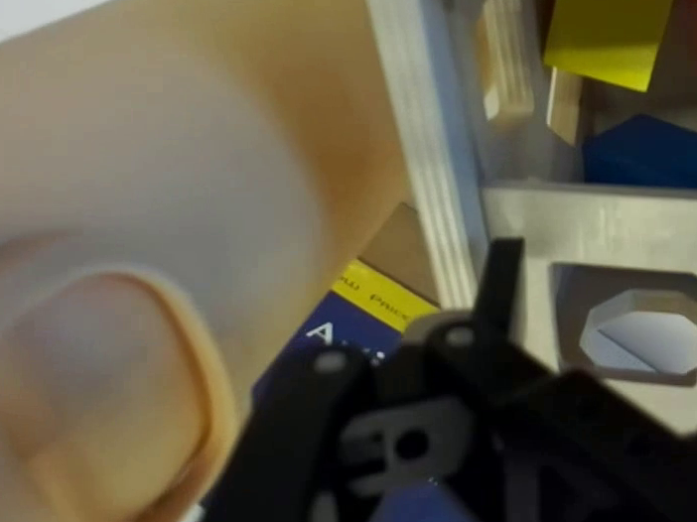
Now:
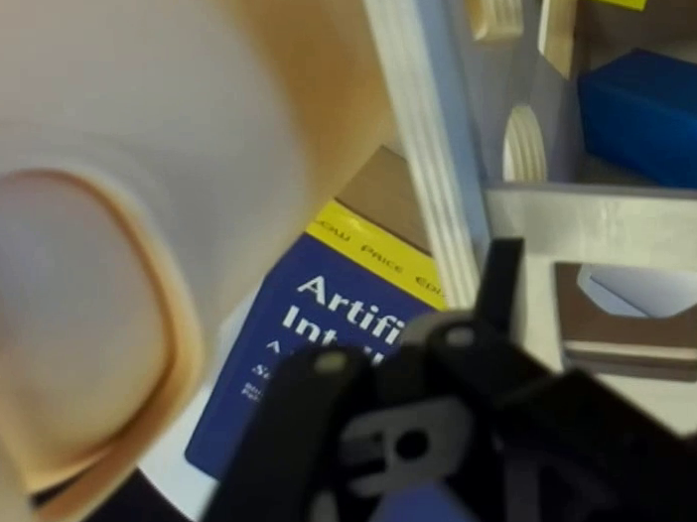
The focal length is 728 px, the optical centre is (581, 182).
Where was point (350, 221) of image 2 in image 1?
[361, 271]
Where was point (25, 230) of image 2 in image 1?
[84, 324]
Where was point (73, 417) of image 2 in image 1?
[118, 489]
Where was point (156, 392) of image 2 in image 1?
[191, 461]
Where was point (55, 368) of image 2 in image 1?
[104, 447]
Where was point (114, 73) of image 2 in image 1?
[160, 169]
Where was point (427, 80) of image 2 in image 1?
[443, 169]
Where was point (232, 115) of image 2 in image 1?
[263, 199]
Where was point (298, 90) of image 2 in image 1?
[322, 170]
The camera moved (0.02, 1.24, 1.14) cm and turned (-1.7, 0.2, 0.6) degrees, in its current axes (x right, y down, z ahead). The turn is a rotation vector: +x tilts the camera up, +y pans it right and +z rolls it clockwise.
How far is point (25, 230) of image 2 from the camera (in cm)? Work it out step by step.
Same point in image 1: (84, 324)
Lens distortion: small
Corrected for the turn = (84, 324) rotated by (1.7, -0.2, -0.6) degrees = (84, 307)
Shift in y = 307 - 230 = 77 px
Pixels from centre = 307 - 182 = 125 px
Depth = (focal length * move down - pixels from centre * move ahead) / shift = (728 * 1.24 - 125 * 1.14) / 77 = (902.72 - 142.5) / 77 = 760.22 / 77 = 9.9 cm
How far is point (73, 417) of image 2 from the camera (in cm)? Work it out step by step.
Same point in image 1: (118, 489)
Lens distortion: small
Corrected for the turn = (118, 489) rotated by (1.7, -0.2, -0.6) degrees = (123, 469)
Shift in y = 469 - 417 = 52 px
Pixels from centre = 469 - 182 = 287 px
Depth = (focal length * move down - pixels from centre * move ahead) / shift = (728 * 1.24 - 287 * 1.14) / 52 = (902.72 - 327.18) / 52 = 575.54 / 52 = 11.1 cm
